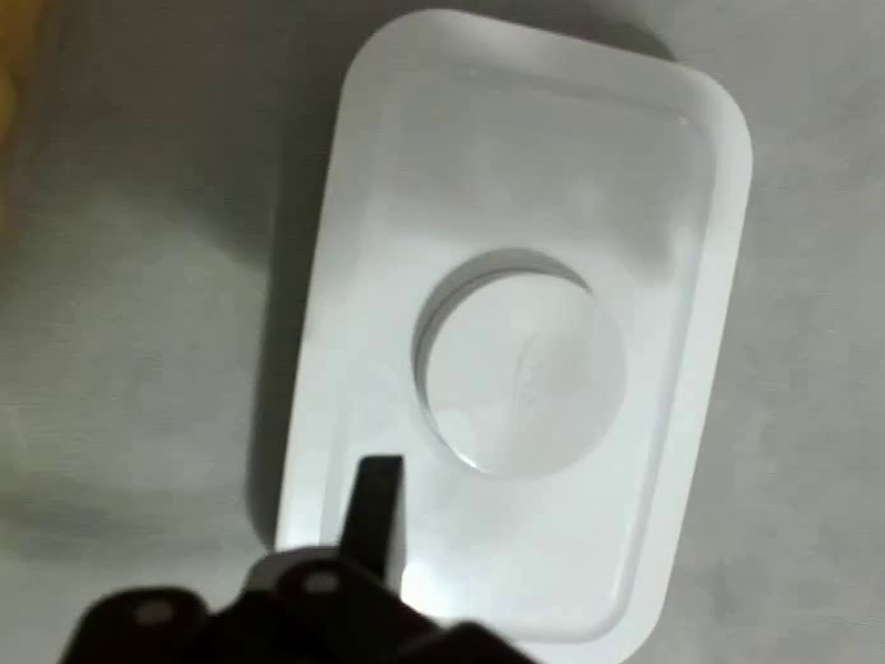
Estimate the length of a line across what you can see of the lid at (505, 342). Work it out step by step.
Real size ≈ 10.8 cm
Edges: (303, 299), (711, 387)
Size in pixels = √((711 − 303)² + (387 − 299)²) = 417 px
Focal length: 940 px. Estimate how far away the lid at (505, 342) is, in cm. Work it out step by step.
Distance = focal length × real size / size in pixels = 940 × 10.8 / 417 = 24.3 cm
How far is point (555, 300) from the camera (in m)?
0.226
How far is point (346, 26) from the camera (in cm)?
23.8
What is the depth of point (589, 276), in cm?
23.8
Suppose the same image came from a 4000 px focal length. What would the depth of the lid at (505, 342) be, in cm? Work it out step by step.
Distance = focal length × real size / size in pixels = 4000 × 10.8 / 417 = 103.6 cm
